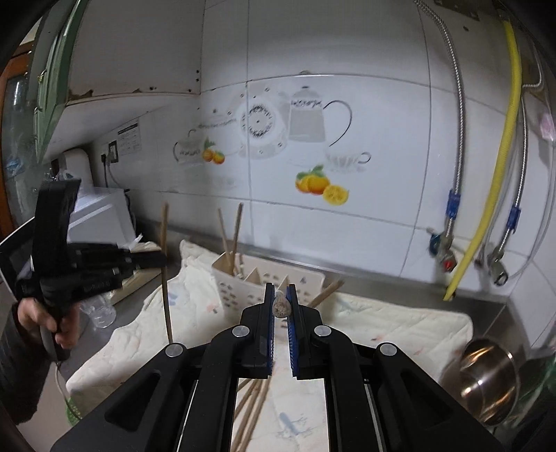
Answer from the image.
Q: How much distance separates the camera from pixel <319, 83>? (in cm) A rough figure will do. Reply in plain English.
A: The distance between the lens and pixel <319, 83> is 29 cm.
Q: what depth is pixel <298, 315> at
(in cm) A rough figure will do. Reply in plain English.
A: The distance between the camera and pixel <298, 315> comes out to 9 cm.
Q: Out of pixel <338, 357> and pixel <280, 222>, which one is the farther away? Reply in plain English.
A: Of the pair pixel <338, 357> and pixel <280, 222>, the one farther out is pixel <280, 222>.
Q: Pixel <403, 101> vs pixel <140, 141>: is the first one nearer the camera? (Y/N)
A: Y
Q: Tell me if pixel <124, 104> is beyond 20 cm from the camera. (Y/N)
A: Y
